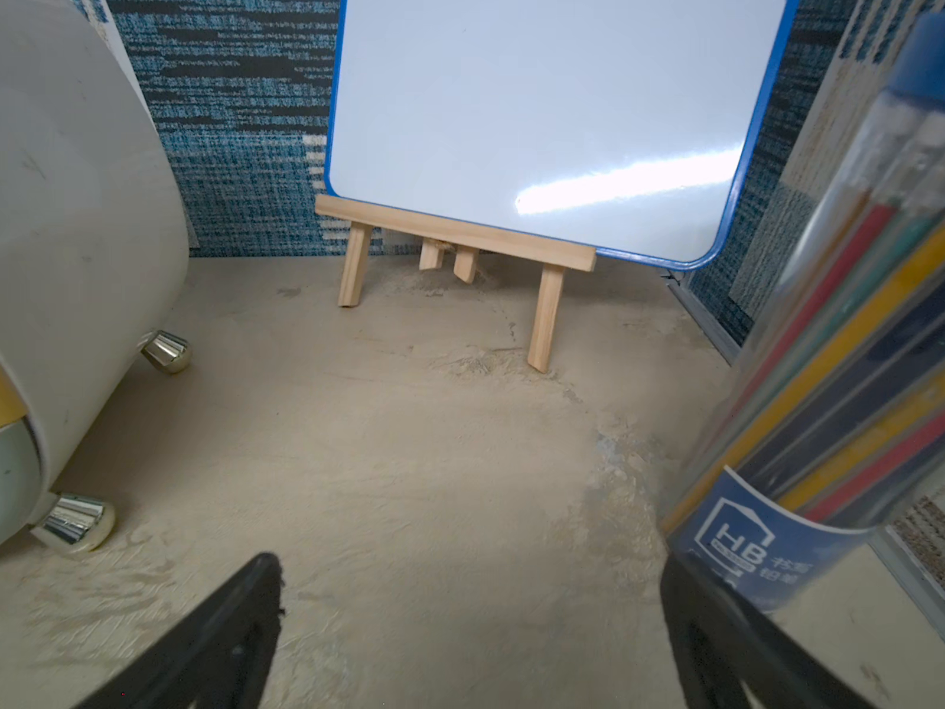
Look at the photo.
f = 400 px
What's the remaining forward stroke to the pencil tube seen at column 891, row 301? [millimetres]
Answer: I'd say 39mm.
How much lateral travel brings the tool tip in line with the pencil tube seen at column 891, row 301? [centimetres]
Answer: Estimate: 11.1cm to the right.
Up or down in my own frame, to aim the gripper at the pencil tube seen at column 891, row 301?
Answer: Go up.
